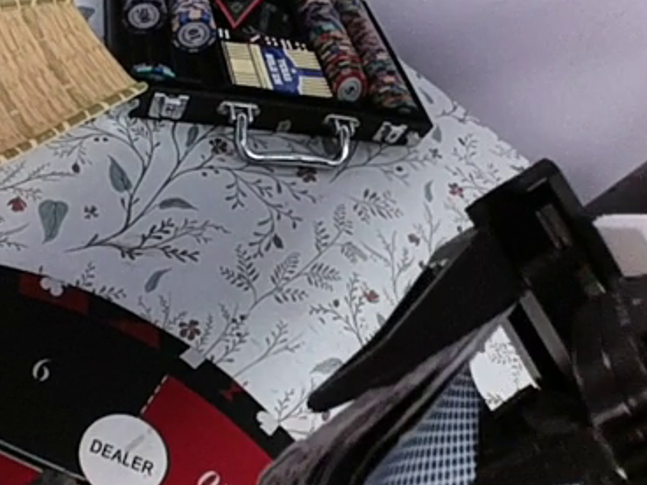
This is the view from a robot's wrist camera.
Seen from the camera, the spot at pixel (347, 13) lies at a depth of 593 millimetres.
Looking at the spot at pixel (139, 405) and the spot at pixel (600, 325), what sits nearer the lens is the spot at pixel (600, 325).
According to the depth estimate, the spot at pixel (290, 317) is 398 millimetres from the camera.
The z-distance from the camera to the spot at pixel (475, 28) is 671 millimetres.
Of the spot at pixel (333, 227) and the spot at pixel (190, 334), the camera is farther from the spot at pixel (333, 227).
